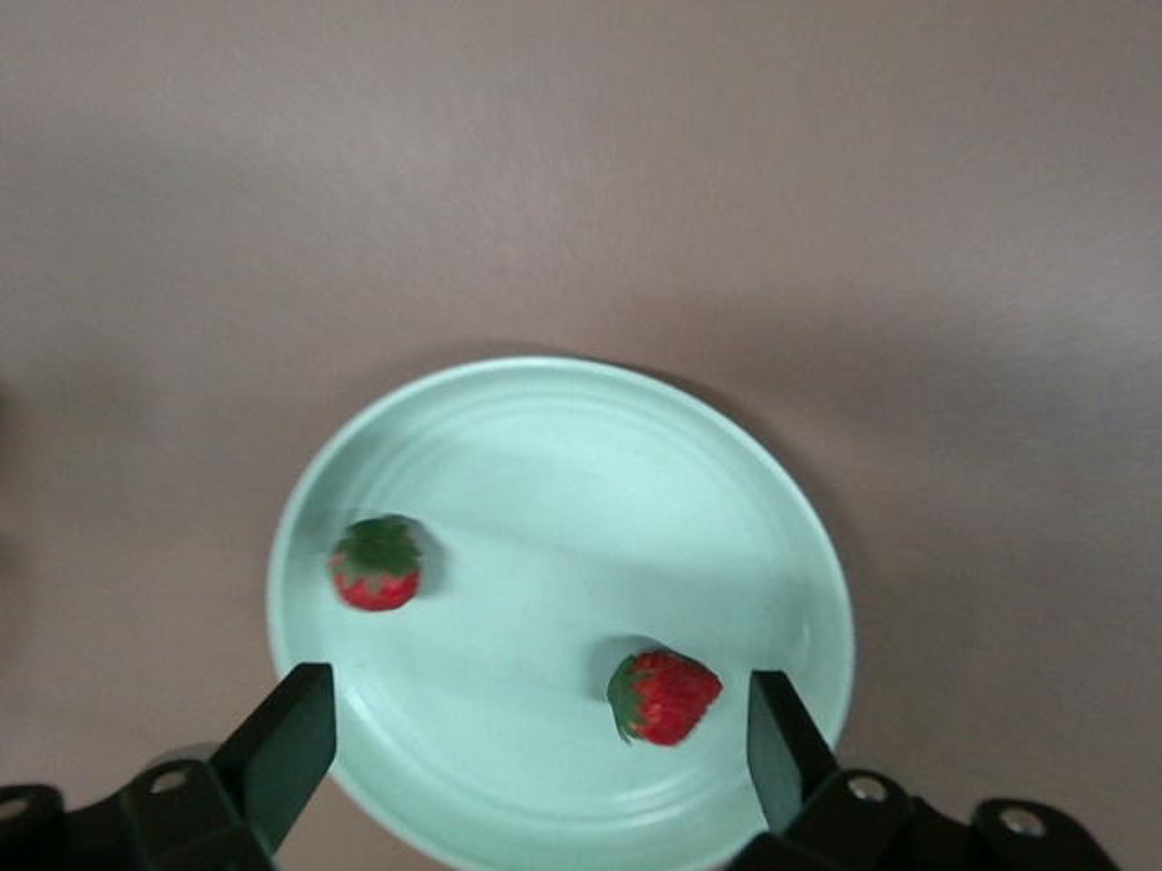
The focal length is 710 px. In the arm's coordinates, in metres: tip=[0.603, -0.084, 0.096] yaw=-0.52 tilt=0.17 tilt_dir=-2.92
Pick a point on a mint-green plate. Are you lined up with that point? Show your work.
Mint-green plate: at (603, 518)
Spot straight below the gripper: (591, 558)
Error right in the picture ~ 0.004 m
Error up in the picture ~ 0.016 m
Picture right, in the arm's axes = (cos(yaw), sin(yaw)) = (cos(-0.52), sin(-0.52)) = (0.868, -0.497)
Picture up, in the arm's axes = (-sin(yaw), cos(yaw)) = (0.497, 0.868)
Move = error right * picture right + error up * picture up = 0.004 * (0.868, -0.497) + 0.016 * (0.497, 0.868) = (0.011, 0.012) m
Target = tip + move = (0.603, -0.084) + (0.011, 0.012) = (0.614, -0.072) m
Distance to move = sqrt(0.011**2 + 0.012**2) = 0.016 m
Lined up (within 0.02 m)? 0.016 < 0.02, so yes
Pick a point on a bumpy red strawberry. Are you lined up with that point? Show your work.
Bumpy red strawberry: at (663, 690)
Spot straight below the gripper: (591, 558)
Error right in the picture ~ 0.026 m
Error up in the picture ~ -0.042 m
Picture right, in the arm's axes = (cos(yaw), sin(yaw)) = (cos(-0.52), sin(-0.52)) = (0.868, -0.497)
Picture up, in the arm's axes = (-sin(yaw), cos(yaw)) = (0.497, 0.868)
Move = error right * picture right + error up * picture up = 0.026 * (0.868, -0.497) + (-0.042) * (0.497, 0.868) = (0.002, -0.049) m
Target = tip + move = (0.603, -0.084) + (0.002, -0.049) = (0.605, -0.133) m
Distance to move = sqrt(0.002**2 + (-0.049)**2) = 0.049 m
Lined up (within 0.02 m)? 0.049 >= 0.02, so no
